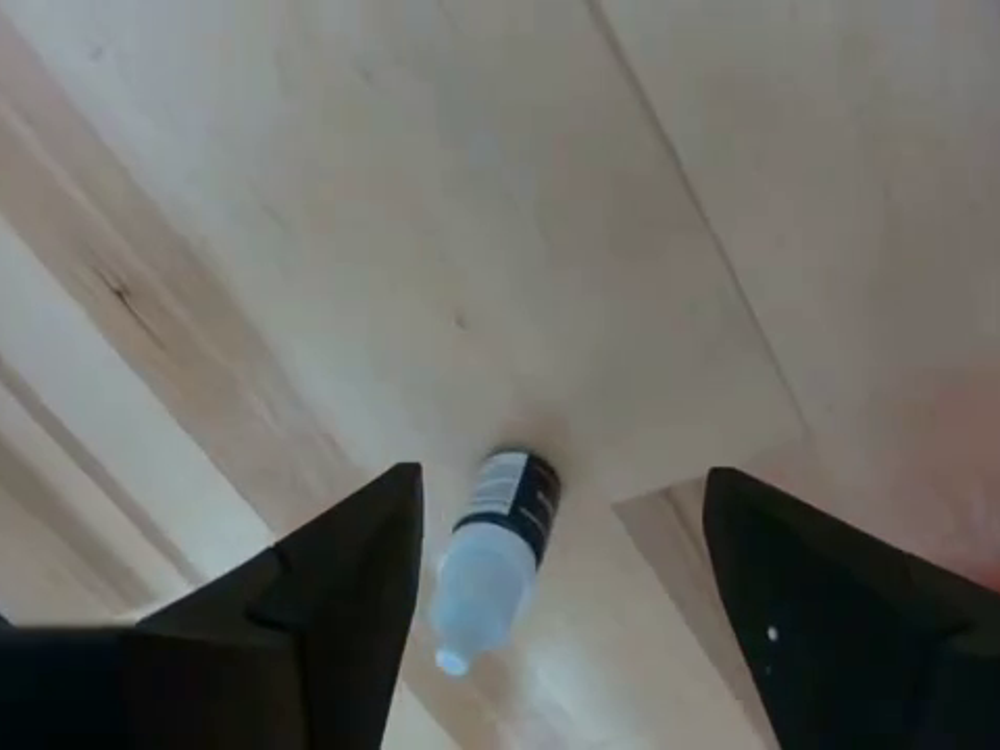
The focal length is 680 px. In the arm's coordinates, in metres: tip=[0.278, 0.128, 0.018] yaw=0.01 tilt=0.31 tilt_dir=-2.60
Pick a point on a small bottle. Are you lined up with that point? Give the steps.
Small bottle: pixel (490, 536)
Where the gripper would land: (595, 409)
Gap right in the image: about -0.013 m
Gap up in the image: about -0.014 m
Image right, in the arm's axes = (cos(yaw), sin(yaw)) = (cos(0.01), sin(0.01)) = (1.000, 0.010)
Image up, in the arm's axes = (-sin(yaw), cos(yaw)) = (-0.010, 1.000)
Move = gap right * image right + gap up * image up = -0.013 * (1.000, 0.010) + (-0.014) * (-0.010, 1.000) = (-0.013, -0.014) m
Goal = tip + move = (0.278, 0.128) + (-0.013, -0.014) = (0.265, 0.114) m
Length of the move = sqrt((-0.013)^2 + (-0.014)^2) = 0.019 m
Lined up (within 0.02 m)? 0.019 < 0.02, so yes
